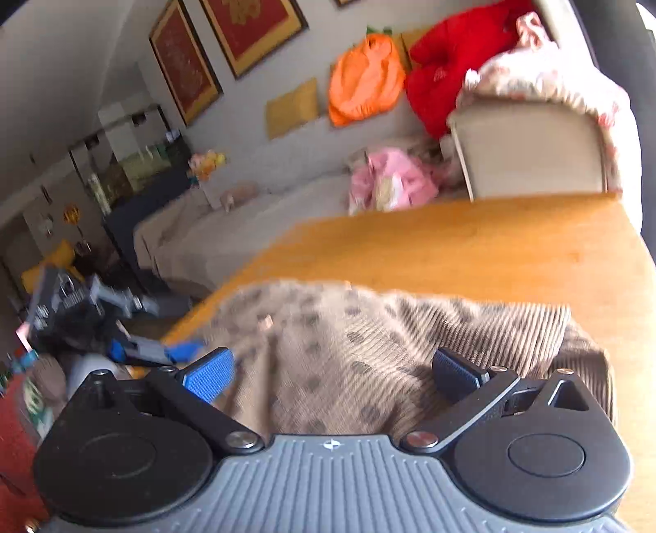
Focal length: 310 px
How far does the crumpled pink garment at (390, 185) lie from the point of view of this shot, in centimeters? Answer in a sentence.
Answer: The crumpled pink garment at (390, 185) sits 56.6 centimeters from the camera.
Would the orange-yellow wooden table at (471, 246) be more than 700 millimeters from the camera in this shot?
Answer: no
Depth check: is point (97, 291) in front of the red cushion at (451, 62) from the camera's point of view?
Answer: yes
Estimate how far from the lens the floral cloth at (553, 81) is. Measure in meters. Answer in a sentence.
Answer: The z-distance from the camera to the floral cloth at (553, 81) is 0.240 meters.
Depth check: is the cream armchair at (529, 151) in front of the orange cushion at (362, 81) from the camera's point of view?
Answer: yes
